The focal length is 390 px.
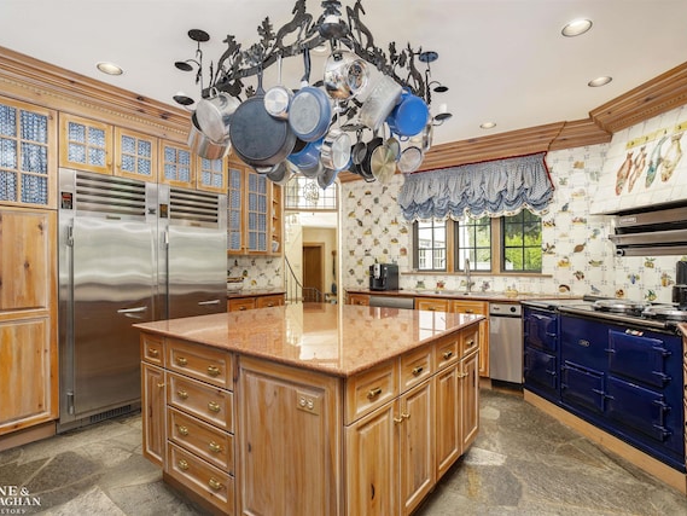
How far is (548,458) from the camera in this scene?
2506mm

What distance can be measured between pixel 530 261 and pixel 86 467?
428 centimetres

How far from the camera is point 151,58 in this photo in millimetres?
2625

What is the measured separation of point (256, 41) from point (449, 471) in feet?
9.38

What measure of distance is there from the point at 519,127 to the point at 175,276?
3663 mm

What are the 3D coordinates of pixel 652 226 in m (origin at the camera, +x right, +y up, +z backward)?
(2.41, 0.24, -2.99)

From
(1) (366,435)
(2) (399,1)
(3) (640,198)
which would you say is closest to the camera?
(1) (366,435)

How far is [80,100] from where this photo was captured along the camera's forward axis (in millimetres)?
2977

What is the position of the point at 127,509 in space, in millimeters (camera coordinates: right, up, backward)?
(-1095, -1275, -2015)

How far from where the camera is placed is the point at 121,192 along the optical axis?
317 cm

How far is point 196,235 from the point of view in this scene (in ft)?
11.9

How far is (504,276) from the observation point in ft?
14.5

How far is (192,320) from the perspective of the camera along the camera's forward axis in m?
2.39

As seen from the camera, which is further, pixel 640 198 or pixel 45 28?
pixel 640 198

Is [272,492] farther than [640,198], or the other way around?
[640,198]

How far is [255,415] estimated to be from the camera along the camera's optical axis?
167 cm

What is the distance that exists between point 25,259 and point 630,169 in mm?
4630

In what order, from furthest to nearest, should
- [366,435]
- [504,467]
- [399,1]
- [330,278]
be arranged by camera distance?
[330,278]
[504,467]
[399,1]
[366,435]

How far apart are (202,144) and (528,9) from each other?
77.2 inches

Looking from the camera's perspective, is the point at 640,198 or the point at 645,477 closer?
the point at 645,477

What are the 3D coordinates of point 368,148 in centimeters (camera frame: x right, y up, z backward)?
(15, 66, -235)

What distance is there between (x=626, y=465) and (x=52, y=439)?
3.86 metres

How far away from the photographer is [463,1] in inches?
79.9
